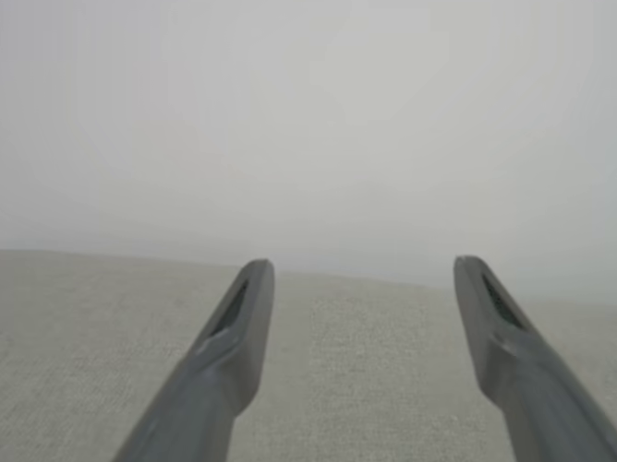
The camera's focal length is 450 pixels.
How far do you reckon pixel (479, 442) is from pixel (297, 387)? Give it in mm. It's about 111 mm.
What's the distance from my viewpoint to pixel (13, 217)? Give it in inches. Its depth is about 19.7 in.
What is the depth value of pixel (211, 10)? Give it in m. 0.390 m or so.
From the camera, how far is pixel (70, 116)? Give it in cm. 44.3 cm.
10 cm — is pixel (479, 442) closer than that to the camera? no
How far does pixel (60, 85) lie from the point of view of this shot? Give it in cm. Somewhere near 42.9 cm.
